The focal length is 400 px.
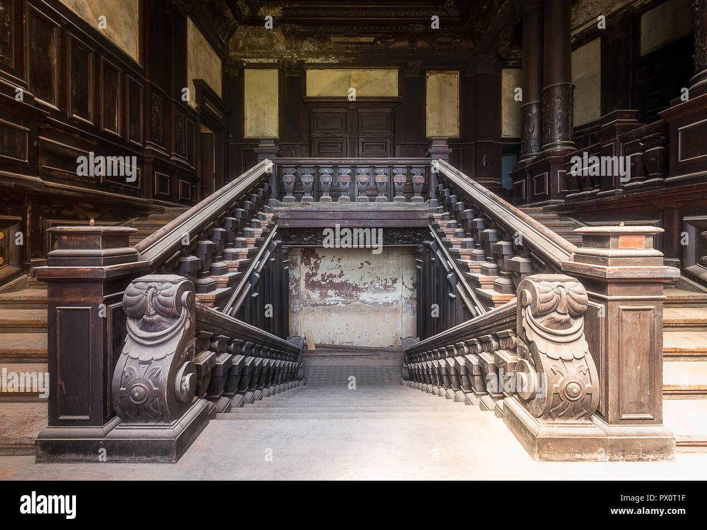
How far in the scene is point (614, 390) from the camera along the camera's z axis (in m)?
1.78

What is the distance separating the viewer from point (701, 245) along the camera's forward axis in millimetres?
3789

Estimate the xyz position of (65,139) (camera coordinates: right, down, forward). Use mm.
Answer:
(-3577, -1553, 4914)

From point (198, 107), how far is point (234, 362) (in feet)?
25.4

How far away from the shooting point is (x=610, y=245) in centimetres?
187

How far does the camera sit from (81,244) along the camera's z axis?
184cm

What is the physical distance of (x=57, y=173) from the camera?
4738 millimetres

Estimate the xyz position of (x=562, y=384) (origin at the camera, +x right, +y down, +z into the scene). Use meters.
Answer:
(0.95, 0.54, 1.80)

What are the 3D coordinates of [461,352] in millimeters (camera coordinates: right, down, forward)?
(952, 774, 3512)

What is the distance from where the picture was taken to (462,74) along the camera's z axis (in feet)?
35.8

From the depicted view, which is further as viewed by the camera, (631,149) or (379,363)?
(379,363)

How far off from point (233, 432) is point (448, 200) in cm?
402

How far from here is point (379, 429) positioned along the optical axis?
2.08 m

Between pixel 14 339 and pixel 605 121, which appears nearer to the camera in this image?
pixel 14 339

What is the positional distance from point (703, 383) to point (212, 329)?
3.01 m

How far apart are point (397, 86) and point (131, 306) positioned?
1087 centimetres

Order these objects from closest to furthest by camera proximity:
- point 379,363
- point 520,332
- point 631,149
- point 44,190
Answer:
point 520,332, point 44,190, point 631,149, point 379,363

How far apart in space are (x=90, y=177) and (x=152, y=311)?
4587 millimetres

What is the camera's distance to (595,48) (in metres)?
9.37

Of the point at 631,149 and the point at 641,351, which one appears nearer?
the point at 641,351

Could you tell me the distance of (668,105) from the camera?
7905 mm

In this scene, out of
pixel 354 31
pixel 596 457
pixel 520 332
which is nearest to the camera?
pixel 596 457

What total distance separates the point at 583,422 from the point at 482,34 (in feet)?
36.3
